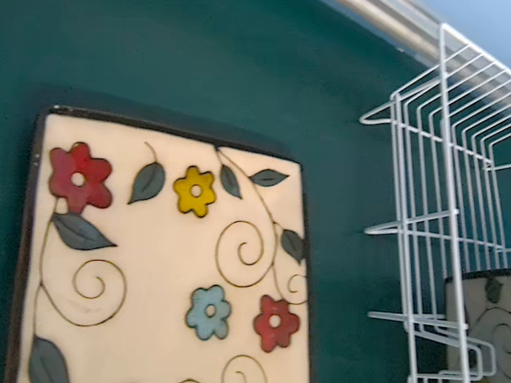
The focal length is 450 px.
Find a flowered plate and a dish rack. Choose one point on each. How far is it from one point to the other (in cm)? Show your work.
Flowered plate: pixel (161, 274), depth ~ 29.3 cm
Dish rack: pixel (461, 115), depth ~ 59.8 cm
Difference across the image ~ 33.5 cm
Depth difference = 59.8 - 29.3 = 30.5 cm
Distance = sqrt(difference across the image**2 + depth difference**2) = sqrt(33.5**2 + 30.5**2) = 45.3 cm
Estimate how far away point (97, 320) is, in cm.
26.0
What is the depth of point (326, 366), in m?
0.38
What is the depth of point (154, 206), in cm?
29.8
